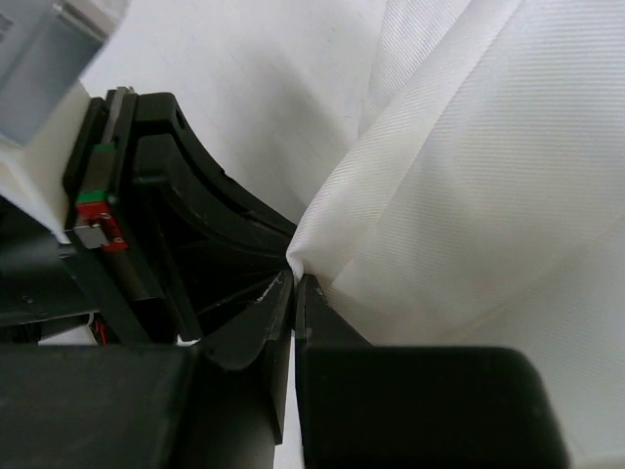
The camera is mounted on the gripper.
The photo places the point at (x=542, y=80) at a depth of 13.3 cm.
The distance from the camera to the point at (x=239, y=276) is 16.9 cm.
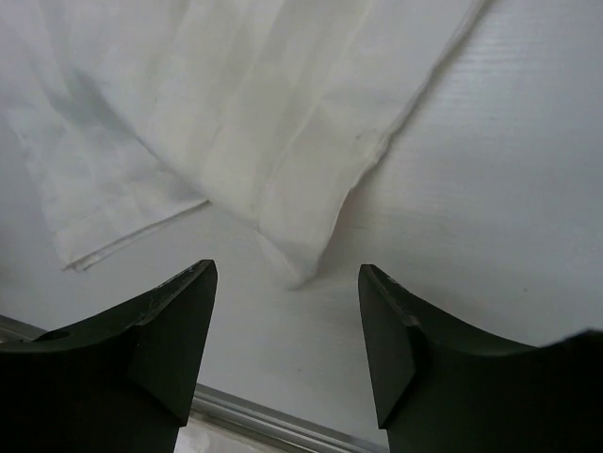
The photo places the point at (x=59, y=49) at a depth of 30.0 cm.
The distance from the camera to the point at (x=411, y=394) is 8.3 cm.
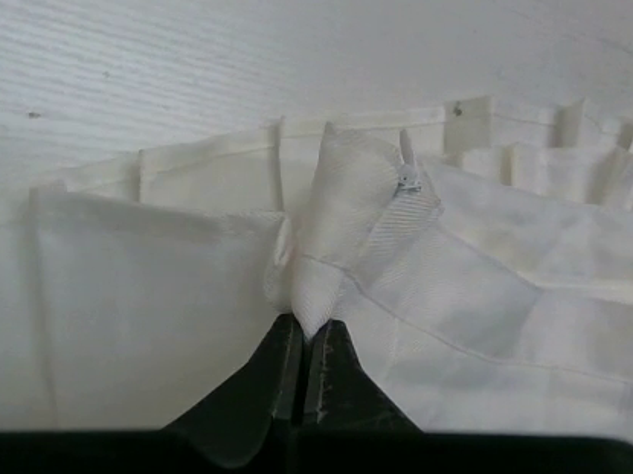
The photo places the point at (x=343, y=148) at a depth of 21.6 cm.
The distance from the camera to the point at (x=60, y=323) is 18.6 cm.
